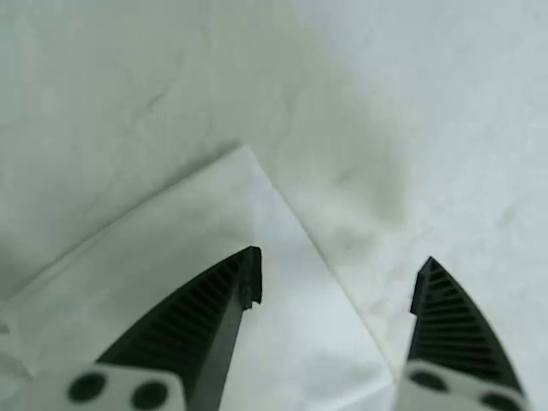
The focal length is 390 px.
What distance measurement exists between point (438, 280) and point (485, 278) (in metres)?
0.043

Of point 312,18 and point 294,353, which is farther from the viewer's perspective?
point 294,353

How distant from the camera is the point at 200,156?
0.134 m

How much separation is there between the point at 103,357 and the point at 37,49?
0.103 m

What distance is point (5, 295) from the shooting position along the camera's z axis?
0.150m

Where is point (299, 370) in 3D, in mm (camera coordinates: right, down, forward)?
(7, 66, 155)

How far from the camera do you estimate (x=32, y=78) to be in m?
0.129

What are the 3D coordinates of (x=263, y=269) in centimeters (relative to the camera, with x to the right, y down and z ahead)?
(-0.7, 2.4, 14.4)

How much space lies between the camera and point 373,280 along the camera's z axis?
14.4cm

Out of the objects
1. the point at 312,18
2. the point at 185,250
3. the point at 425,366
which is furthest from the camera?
the point at 185,250

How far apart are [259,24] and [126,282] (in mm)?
104

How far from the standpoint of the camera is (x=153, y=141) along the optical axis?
0.133 metres

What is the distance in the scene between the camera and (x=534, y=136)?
0.423ft

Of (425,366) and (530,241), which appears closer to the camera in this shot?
(425,366)

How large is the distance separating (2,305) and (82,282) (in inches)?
1.40

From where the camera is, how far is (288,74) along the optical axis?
4.98 inches

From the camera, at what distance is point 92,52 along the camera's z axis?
12.6 cm

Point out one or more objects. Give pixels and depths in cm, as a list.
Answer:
- white shirt (184, 235): 14.2 cm
